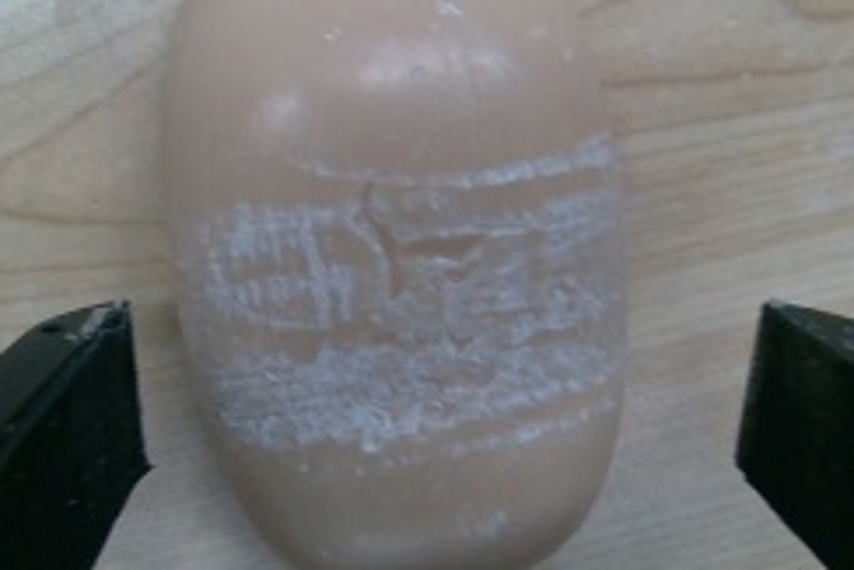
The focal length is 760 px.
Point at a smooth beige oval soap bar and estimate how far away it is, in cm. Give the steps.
Position in the image: (393, 183)
Opposite edges: (179, 275), (617, 225)
Apparent size = sqrt((617 - 179)**2 + (275 - 225)**2) = 441 px
Real size ~ 4.7 cm
Depth = focal length * real size / apparent size = 760 * 4.7 / 441 = 8.1 cm
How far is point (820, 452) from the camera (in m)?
0.083
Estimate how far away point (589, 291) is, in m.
0.082
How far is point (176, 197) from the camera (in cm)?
7.9
